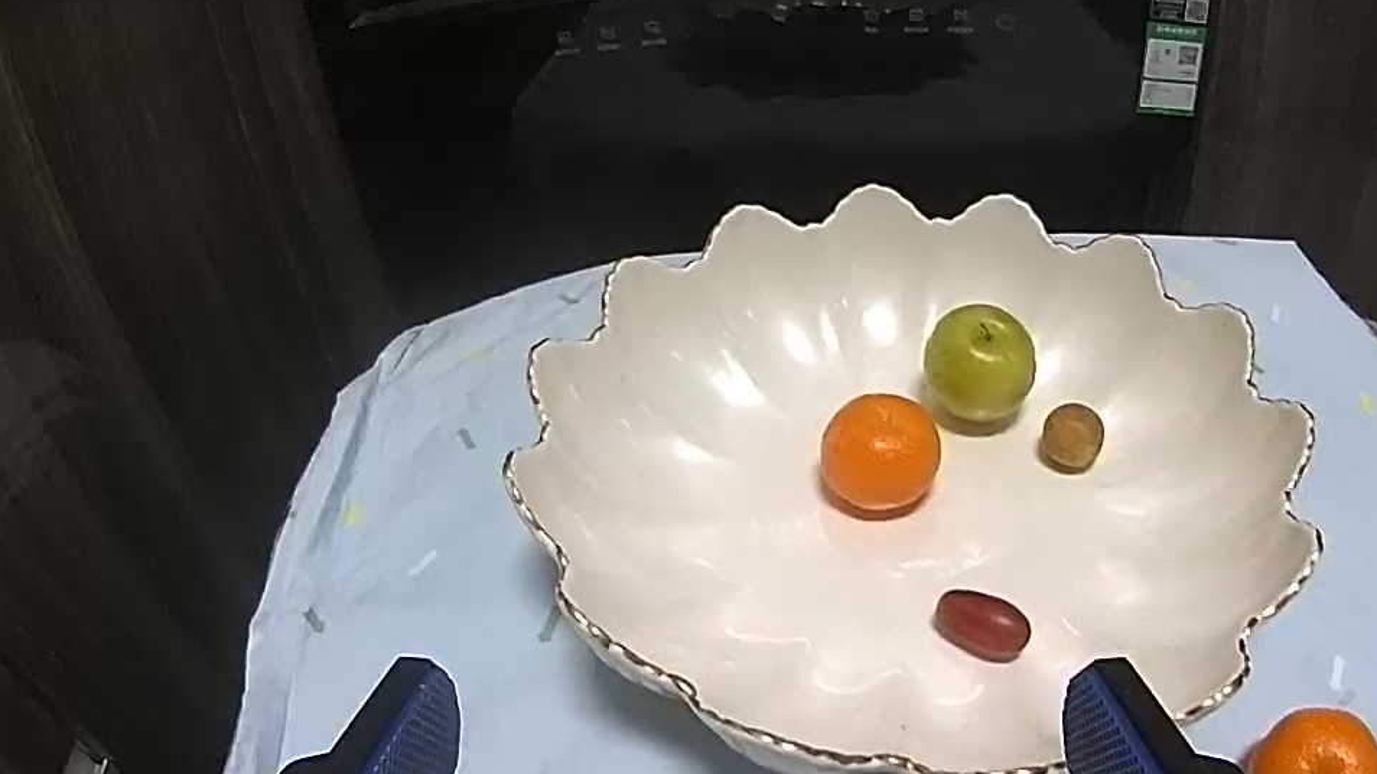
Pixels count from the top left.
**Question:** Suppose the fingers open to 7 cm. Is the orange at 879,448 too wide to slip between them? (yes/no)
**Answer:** No.

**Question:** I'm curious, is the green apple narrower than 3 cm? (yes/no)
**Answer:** No.

